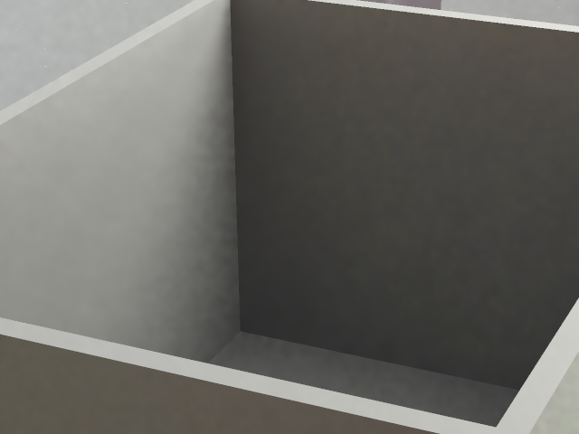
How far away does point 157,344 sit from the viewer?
0.89 metres

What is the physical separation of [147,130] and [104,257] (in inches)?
2.81

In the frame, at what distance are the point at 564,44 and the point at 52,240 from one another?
281 millimetres

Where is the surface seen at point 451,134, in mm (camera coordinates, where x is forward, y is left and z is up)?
(871, -89, 45)

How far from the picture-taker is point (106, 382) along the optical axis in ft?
1.70

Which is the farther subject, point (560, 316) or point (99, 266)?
point (560, 316)

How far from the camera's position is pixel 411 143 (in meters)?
0.88

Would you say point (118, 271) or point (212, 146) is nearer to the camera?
point (118, 271)

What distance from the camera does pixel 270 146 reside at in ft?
3.03

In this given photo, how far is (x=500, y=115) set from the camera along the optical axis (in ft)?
2.80

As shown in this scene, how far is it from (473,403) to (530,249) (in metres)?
0.10

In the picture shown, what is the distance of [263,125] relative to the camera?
0.92 meters

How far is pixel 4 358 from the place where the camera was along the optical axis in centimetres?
53.4

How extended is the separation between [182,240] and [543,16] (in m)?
2.97

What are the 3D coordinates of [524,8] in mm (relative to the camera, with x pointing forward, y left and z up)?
(3806, -560, 498)

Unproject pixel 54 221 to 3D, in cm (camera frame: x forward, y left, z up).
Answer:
(76.4, 11.3, -0.2)

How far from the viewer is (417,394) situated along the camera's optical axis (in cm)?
91.3

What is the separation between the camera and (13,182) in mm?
726

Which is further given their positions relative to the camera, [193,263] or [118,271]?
[193,263]

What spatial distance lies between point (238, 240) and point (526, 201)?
0.19 meters

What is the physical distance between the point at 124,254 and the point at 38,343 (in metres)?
0.31
